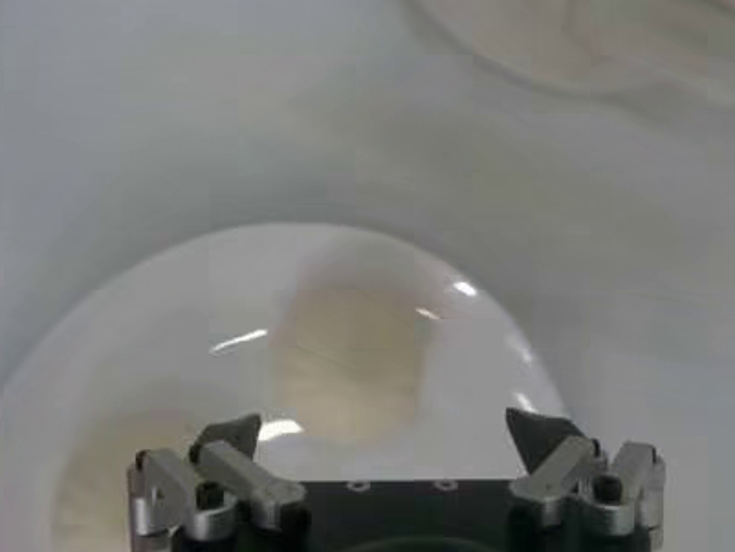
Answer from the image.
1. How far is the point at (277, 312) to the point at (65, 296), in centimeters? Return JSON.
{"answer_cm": 10.4}
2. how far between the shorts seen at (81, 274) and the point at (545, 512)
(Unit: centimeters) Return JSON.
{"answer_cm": null}
